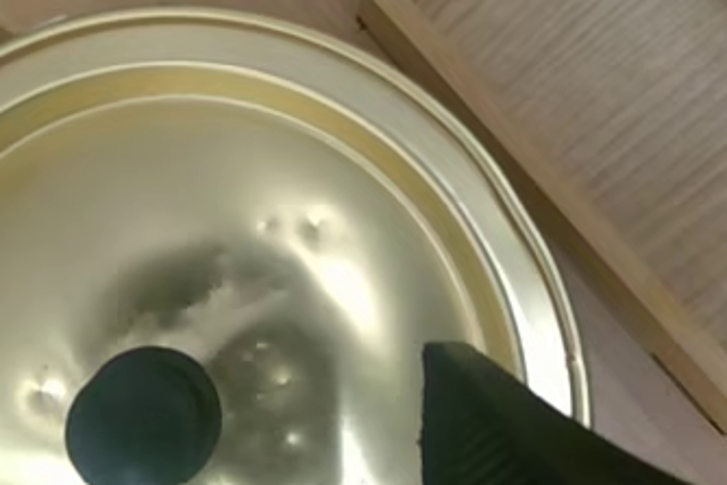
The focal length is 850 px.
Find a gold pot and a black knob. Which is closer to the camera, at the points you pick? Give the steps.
Gold pot: at (220, 185), depth: about 18.4 cm
Black knob: at (142, 429), depth: about 14.7 cm
Comparison: 14.7 < 18.4
Closer to the camera: black knob
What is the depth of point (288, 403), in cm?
17.1
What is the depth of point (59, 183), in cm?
18.8
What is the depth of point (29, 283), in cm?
18.1
